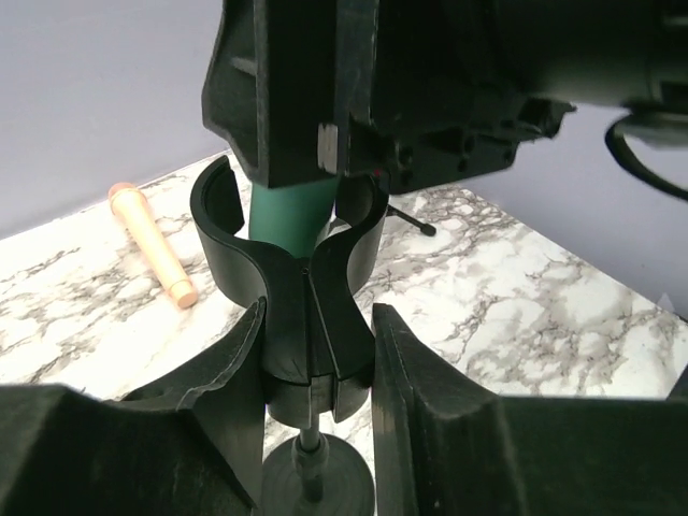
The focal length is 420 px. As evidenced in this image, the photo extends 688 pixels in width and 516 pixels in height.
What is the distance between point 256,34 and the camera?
7.8 centimetres

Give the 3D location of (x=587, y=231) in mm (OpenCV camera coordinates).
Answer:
(353, -46, 613)

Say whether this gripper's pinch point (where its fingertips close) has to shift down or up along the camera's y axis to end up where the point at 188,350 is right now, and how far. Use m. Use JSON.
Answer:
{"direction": "down", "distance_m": 0.080}

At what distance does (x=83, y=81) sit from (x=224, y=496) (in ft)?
2.060

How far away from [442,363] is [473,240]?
1.798 ft

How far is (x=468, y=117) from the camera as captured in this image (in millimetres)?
85

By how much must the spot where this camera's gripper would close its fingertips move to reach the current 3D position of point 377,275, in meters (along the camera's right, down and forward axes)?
(0.047, -0.002, 0.408)

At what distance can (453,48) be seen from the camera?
7.5 centimetres

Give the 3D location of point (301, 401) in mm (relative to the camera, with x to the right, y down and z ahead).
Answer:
(-12, 38, 115)

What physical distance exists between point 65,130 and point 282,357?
606mm

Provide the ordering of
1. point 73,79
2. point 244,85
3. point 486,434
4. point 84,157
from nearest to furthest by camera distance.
1. point 486,434
2. point 244,85
3. point 73,79
4. point 84,157

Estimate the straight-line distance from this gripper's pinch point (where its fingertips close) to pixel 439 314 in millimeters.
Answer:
393

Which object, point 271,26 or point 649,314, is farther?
point 649,314

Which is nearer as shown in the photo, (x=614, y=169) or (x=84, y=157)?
(x=614, y=169)

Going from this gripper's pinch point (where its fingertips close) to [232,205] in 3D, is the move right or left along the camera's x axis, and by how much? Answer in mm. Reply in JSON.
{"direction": "left", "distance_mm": 39}

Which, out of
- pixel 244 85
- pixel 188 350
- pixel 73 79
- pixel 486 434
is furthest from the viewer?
pixel 73 79

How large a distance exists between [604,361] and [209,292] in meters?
0.481

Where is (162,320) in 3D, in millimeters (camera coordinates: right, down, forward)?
(-218, 68, 496)

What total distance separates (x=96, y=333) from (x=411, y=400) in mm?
513

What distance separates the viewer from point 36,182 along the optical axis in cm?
56.9

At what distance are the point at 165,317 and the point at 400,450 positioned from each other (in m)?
0.487

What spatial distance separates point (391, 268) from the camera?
1.861 ft

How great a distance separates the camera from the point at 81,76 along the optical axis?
536 millimetres

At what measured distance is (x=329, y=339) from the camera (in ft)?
0.389

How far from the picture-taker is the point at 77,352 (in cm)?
46.4

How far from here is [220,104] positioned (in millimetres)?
136

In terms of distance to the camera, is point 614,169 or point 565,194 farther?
point 565,194
